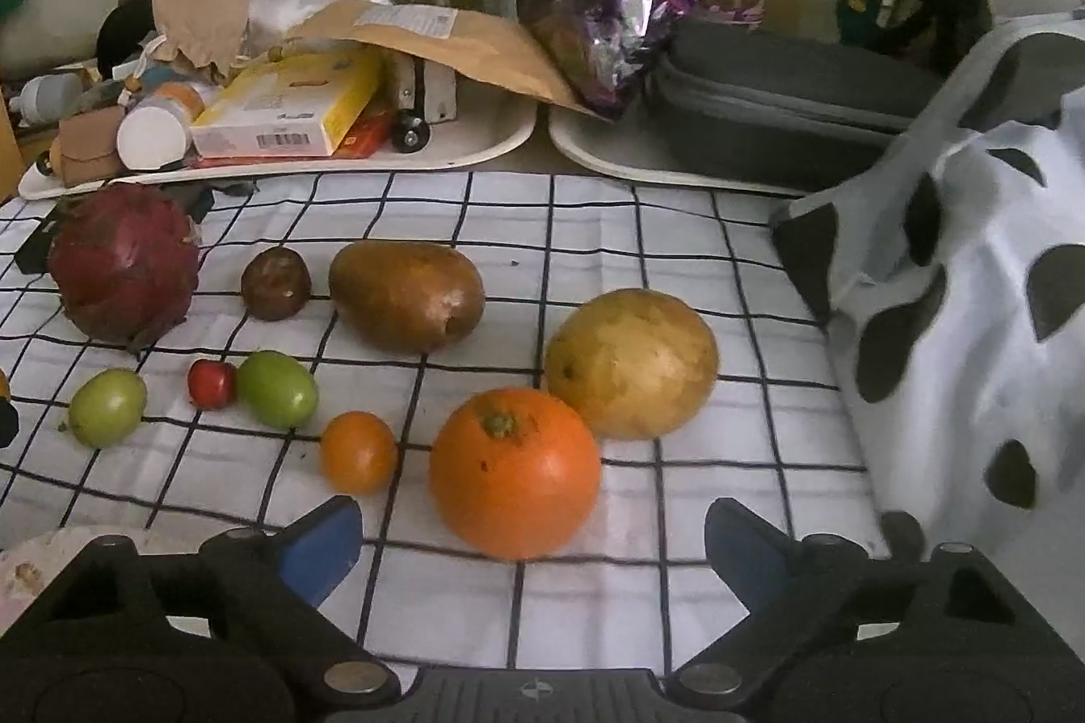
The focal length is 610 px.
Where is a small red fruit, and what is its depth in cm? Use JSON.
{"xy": [212, 382], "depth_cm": 21.7}
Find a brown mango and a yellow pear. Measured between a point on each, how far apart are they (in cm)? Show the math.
Brown mango: at (406, 293), depth ≈ 22.6 cm
Yellow pear: at (632, 362), depth ≈ 18.6 cm
Offset across the image ≈ 8.3 cm
Depth offset = 22.6 - 18.6 = 4.0 cm
Straight-line distance = sqrt(offset across the image^2 + depth offset^2) = sqrt(8.3^2 + 4.0^2) = 9.2 cm
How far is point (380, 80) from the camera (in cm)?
38.9
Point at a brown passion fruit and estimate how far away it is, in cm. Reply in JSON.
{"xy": [275, 283], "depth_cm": 25.3}
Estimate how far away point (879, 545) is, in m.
0.186
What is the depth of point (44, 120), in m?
0.626
